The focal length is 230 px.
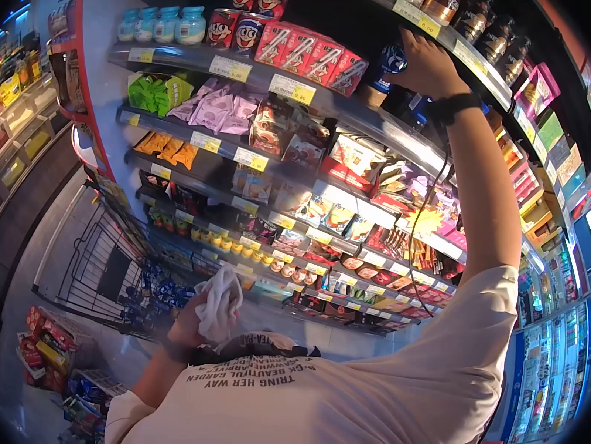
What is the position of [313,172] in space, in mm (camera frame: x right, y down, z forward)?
(47, -125, 568)

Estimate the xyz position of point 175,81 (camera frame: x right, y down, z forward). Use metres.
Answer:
(-0.311, -0.374, 0.451)

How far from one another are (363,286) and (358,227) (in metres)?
0.40

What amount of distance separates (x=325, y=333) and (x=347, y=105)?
61.22 inches

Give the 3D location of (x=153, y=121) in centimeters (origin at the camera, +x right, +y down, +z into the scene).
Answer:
(-41.1, -29.8, 52.0)

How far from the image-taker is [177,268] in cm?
106.6

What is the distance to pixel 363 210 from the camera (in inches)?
27.13

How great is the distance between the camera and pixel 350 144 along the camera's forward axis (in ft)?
1.78

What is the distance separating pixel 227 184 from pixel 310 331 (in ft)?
3.90

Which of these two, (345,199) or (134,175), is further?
(134,175)

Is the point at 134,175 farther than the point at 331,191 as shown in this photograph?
Yes

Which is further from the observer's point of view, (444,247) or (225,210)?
(225,210)

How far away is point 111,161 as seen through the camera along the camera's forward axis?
61.0cm

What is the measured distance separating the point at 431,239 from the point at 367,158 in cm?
32.5

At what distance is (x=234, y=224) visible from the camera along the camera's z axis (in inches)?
33.08

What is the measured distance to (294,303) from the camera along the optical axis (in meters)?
1.36

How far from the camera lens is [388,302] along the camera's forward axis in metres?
1.15

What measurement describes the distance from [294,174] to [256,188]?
13.3cm

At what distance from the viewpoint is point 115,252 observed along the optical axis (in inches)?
29.43

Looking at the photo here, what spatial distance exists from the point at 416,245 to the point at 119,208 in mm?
1240

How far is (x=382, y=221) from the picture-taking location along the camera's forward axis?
25.98 inches
